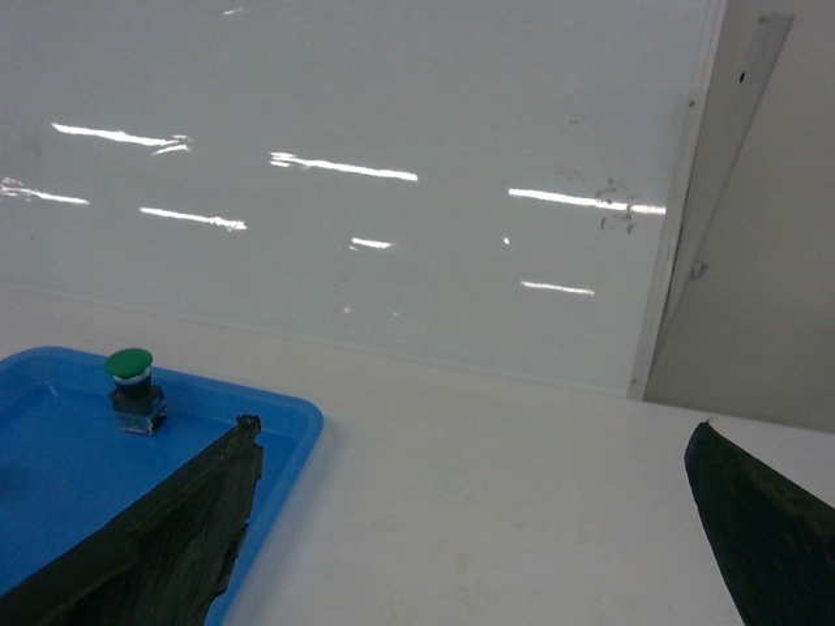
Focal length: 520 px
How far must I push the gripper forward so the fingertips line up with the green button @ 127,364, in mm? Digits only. 283
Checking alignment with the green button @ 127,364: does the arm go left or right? left
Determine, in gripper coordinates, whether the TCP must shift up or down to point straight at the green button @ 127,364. down
